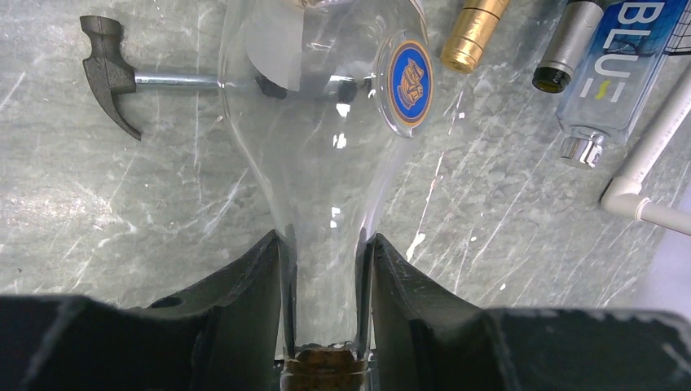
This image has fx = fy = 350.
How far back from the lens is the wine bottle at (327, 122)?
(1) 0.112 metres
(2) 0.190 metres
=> (1) 0.112 metres
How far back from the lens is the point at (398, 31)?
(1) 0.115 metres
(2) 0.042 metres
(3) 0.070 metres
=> (1) 0.115 metres
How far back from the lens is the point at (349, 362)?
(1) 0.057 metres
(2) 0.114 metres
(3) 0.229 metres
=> (2) 0.114 metres
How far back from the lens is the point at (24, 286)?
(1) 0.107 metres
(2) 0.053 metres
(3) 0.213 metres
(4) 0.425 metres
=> (3) 0.213 metres
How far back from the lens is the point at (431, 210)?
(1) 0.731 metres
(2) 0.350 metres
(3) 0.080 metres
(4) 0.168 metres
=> (2) 0.350 metres
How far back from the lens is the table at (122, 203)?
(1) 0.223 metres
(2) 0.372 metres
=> (1) 0.223 metres
